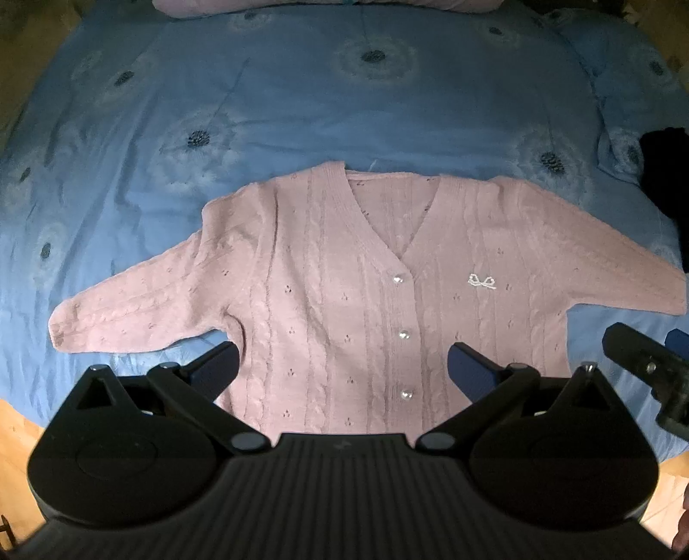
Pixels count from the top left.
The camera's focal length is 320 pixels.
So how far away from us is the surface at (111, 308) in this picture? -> 382 mm
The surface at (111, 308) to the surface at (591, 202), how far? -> 785 mm
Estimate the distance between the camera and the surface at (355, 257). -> 399 mm
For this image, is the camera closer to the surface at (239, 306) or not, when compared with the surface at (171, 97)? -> yes
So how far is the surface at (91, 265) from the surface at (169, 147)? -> 238 mm
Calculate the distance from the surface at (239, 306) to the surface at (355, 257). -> 159 mm
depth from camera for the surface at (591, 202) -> 416 mm
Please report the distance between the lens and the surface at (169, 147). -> 458 mm
